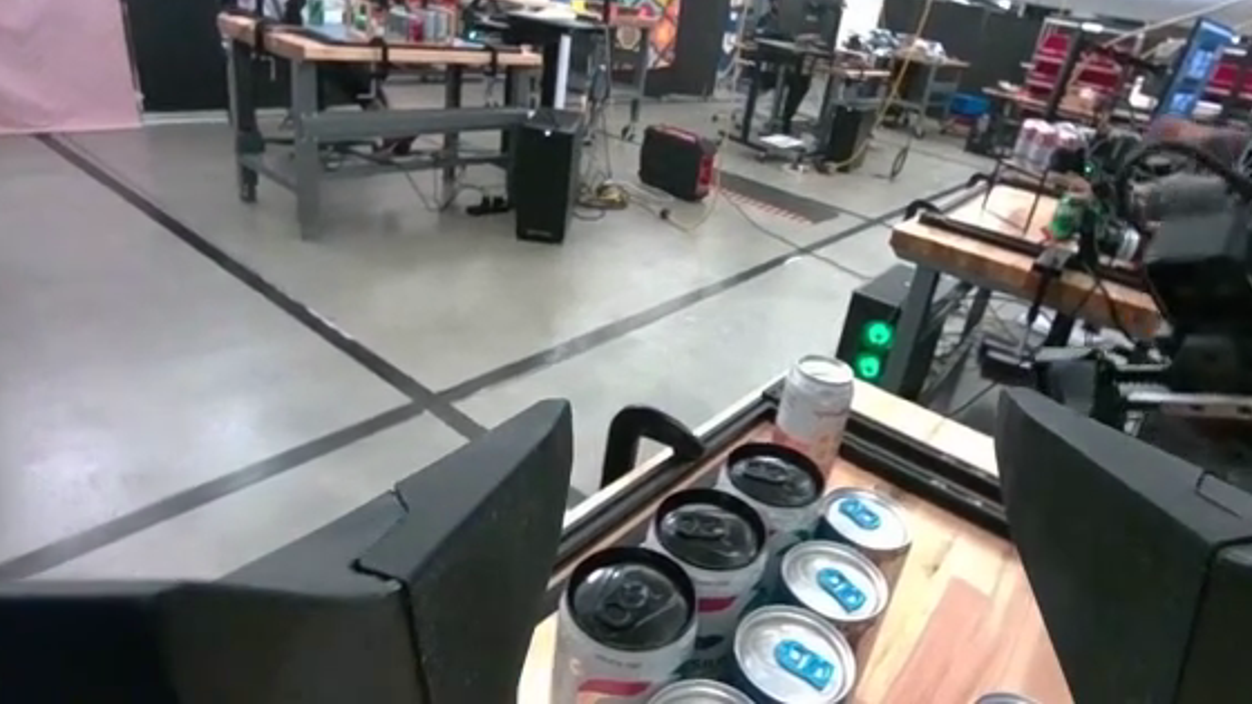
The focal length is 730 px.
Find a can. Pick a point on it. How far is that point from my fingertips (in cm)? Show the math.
Where the fingertips would meet: pixel (767, 434), depth ~ 11.0 cm
Can: pixel (629, 600), depth ~ 29.6 cm
Ahead = object depth - fingertip depth = 29.6 - 11.0 = 18.6 cm
Right of the fingertips ~ -3.9 cm
Down from the fingertips ~ 10.1 cm
Total distance = sqrt(ahead**2 + right**2 + down**2) = sqrt(18.6**2 + (-3.9)**2 + 10.1**2) = 21.5 cm
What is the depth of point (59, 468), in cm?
177.3
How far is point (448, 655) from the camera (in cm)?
6.7
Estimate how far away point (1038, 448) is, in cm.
9.2
